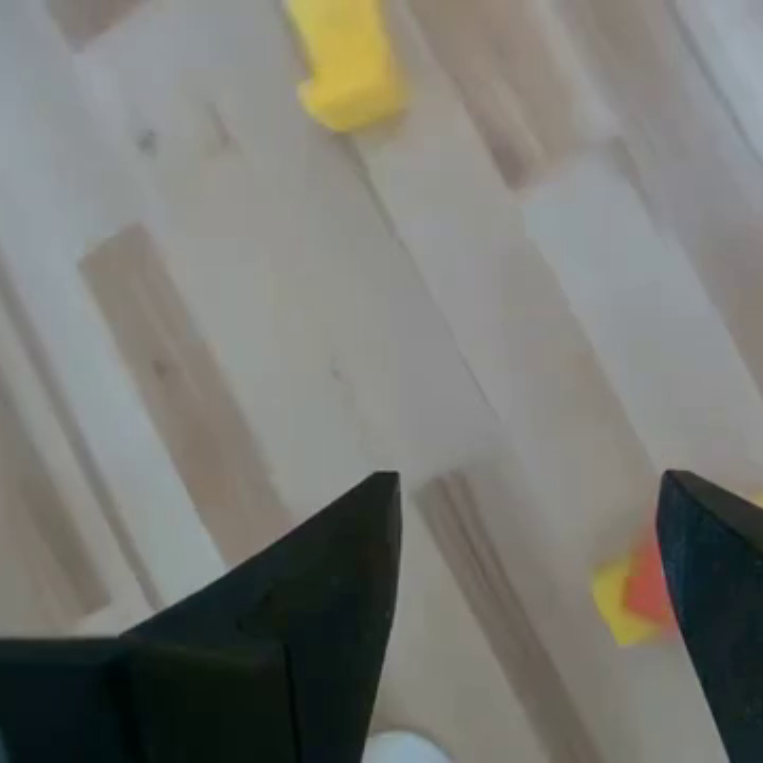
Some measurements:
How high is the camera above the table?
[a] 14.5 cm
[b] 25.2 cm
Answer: b
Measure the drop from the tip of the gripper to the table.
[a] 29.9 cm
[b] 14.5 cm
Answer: b
